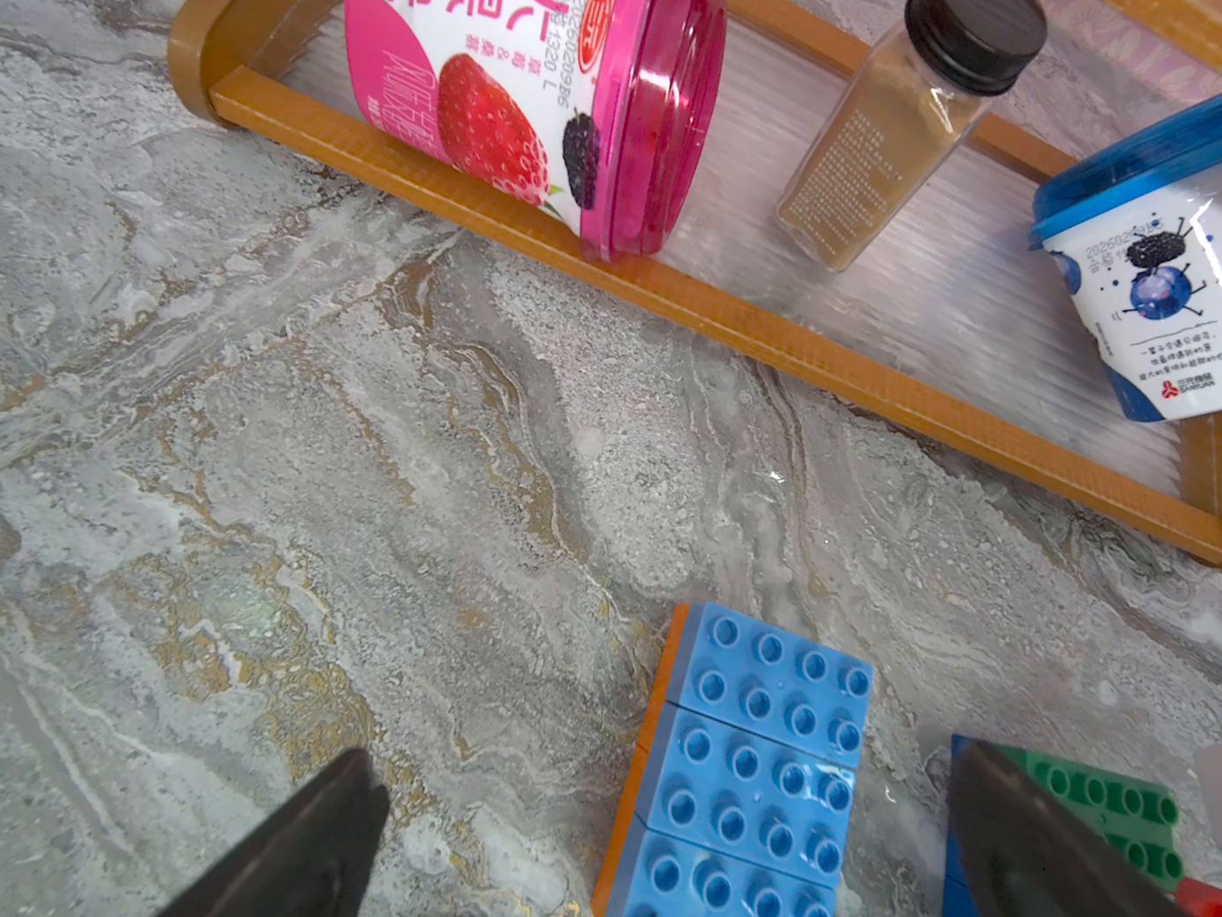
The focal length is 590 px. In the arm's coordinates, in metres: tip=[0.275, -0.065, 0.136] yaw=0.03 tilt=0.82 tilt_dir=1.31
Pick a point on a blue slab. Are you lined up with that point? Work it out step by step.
Blue slab: at (742, 786)
Where the gripper would land if it went straight down: (568, 701)
Gap right in the image ≈ 0.048 m
Gap up in the image ≈ -0.021 m
Image right, in the arm's axes = (cos(yaw), sin(yaw)) = (cos(0.03), sin(0.03)) = (1.000, 0.030)
Image up, in the arm's axes = (-sin(yaw), cos(yaw)) = (-0.030, 1.000)
Move = gap right × image right + gap up × image up = 0.048 × (1.000, 0.030) + (-0.021) × (-0.030, 1.000) = (0.049, -0.020) m
New position = tip + move = (0.275, -0.065) + (0.049, -0.020) = (0.324, -0.085) m
Length of the move = √(0.049² + (-0.020)²) = 0.053 m
Lined up (within 0.02 m)? 0.053 ≥ 0.02, so no
